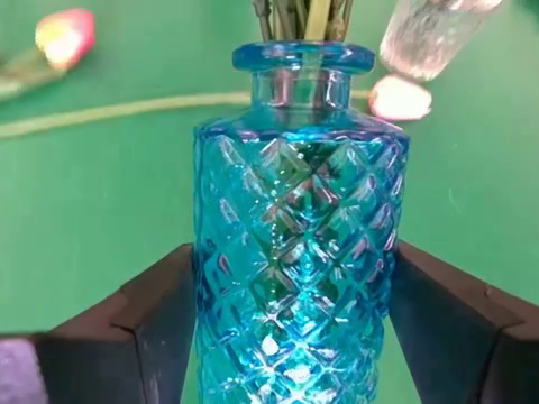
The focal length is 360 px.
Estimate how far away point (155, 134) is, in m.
0.27
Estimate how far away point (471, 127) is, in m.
0.30
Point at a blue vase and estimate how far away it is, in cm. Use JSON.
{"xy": [301, 162], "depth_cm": 7.6}
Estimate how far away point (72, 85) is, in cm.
28.1
